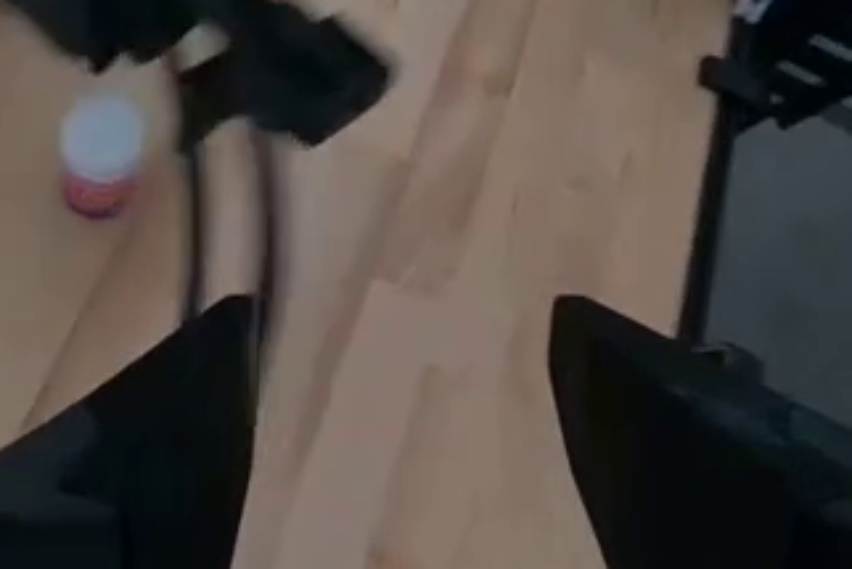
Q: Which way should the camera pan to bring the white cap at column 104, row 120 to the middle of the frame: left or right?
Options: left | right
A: left
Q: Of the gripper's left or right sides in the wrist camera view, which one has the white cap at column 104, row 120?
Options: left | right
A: left
